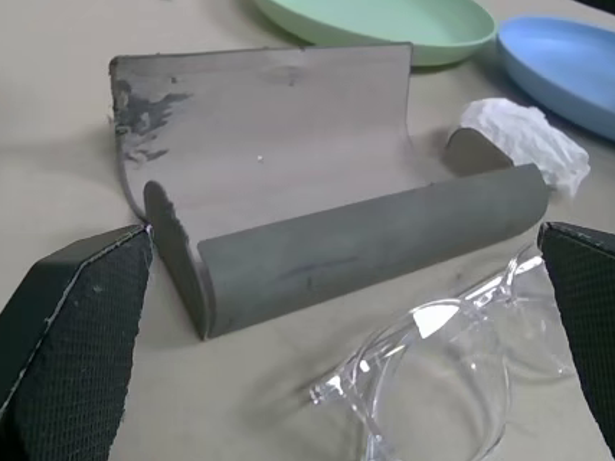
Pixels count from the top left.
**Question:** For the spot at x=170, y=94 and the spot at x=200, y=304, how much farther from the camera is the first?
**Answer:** by 0.050 m

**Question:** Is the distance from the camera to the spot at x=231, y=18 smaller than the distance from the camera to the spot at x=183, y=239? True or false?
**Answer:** false

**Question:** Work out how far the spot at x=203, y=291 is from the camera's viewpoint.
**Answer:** 0.160 m, roughly.

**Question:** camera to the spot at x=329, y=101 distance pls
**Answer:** It's 0.258 m away.

